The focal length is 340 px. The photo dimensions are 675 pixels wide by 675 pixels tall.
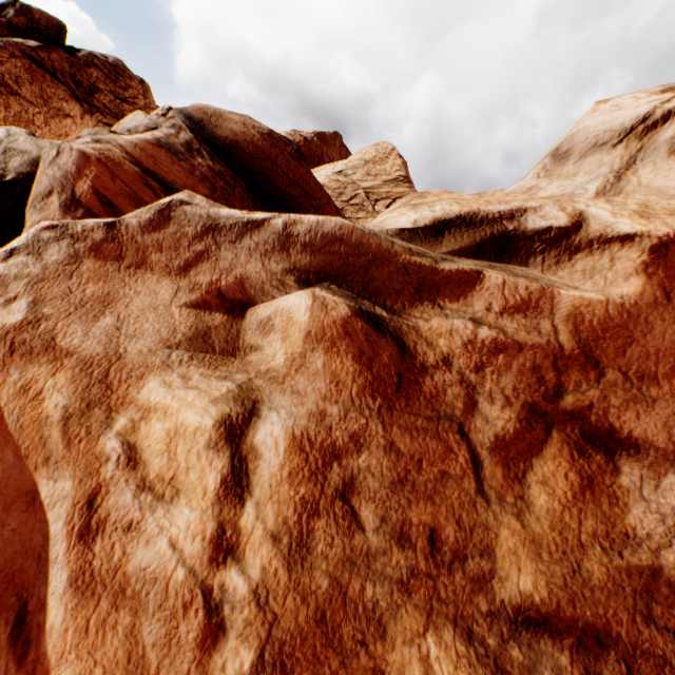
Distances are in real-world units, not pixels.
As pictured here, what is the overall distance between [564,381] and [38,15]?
43993mm

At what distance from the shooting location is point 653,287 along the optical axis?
10.6ft

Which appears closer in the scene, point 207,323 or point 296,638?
point 296,638

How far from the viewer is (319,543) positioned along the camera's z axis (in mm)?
3084

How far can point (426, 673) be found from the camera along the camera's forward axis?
2846mm

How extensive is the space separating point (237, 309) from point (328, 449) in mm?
2256

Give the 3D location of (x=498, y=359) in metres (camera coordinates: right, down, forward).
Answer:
(1.70, 0.23, 3.57)

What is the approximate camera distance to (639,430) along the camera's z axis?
3312 millimetres

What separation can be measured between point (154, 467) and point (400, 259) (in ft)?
11.4

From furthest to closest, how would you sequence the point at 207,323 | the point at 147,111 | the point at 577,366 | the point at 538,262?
the point at 147,111
the point at 207,323
the point at 538,262
the point at 577,366

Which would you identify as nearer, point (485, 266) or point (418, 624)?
point (418, 624)

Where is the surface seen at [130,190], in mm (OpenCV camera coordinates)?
(-4761, -3380, 7754)

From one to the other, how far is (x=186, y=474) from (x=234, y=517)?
2.16 ft

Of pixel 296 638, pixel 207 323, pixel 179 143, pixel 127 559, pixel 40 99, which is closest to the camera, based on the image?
pixel 296 638

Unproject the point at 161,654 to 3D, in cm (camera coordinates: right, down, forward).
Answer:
(-148, 266, 284)

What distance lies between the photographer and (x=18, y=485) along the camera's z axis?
11.3 feet

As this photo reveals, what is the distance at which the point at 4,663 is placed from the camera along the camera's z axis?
113 inches

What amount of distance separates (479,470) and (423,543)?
89 centimetres

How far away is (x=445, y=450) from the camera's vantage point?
11.2ft

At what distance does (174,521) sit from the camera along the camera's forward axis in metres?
3.16

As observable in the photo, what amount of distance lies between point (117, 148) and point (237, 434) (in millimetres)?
8601

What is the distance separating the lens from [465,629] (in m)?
2.99

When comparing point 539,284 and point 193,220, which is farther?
point 193,220
